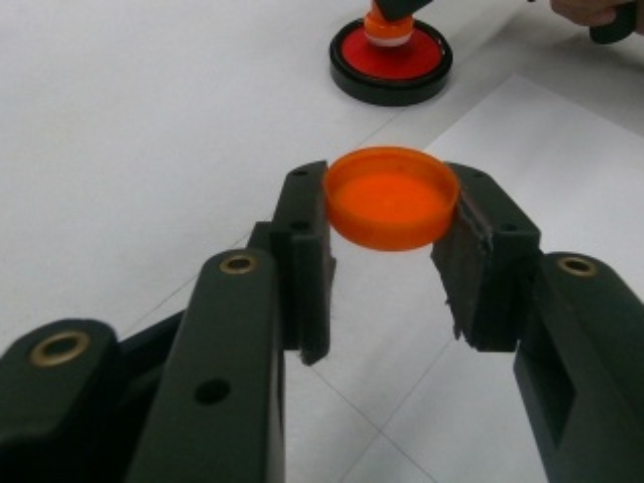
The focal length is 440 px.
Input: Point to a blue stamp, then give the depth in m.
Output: Not in frame.
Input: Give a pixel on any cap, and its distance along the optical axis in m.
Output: 391,198, 0.108 meters
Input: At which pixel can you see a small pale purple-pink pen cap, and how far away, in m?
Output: Can't see any small pale purple-pink pen cap.
